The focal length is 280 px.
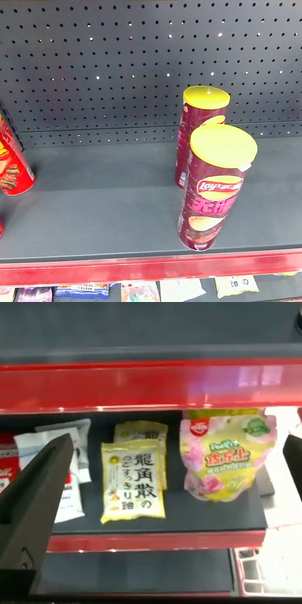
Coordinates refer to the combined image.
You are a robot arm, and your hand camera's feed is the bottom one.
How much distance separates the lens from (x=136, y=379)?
0.717ft

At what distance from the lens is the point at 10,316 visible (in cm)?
25.9

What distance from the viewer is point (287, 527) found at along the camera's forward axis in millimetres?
1075

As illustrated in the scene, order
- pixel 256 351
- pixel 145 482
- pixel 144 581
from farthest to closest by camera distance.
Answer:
pixel 144 581 → pixel 145 482 → pixel 256 351

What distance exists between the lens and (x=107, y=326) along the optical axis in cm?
24.1

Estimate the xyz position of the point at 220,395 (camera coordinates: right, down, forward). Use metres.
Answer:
(0.057, -0.047, 0.227)

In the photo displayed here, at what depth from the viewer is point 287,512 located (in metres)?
1.113

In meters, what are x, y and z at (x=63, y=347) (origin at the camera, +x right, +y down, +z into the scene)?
(-0.070, -0.085, 0.222)

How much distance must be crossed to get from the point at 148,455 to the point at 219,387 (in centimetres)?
40.3

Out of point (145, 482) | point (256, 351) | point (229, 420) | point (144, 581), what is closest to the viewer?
point (256, 351)

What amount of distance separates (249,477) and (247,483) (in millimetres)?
26

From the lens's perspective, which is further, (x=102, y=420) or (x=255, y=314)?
(x=102, y=420)

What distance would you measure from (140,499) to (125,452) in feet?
0.368

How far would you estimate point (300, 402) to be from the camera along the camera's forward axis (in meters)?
0.232

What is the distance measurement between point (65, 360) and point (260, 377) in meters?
0.155

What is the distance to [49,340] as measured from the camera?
0.230 metres

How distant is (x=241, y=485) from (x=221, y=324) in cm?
41.1

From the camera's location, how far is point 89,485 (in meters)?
0.624

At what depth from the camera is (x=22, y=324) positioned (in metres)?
0.249

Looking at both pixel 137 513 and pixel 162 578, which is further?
pixel 162 578

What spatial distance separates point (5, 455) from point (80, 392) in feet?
1.636

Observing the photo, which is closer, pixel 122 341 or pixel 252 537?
pixel 122 341

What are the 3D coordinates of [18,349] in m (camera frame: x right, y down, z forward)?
(-0.108, -0.084, 0.223)
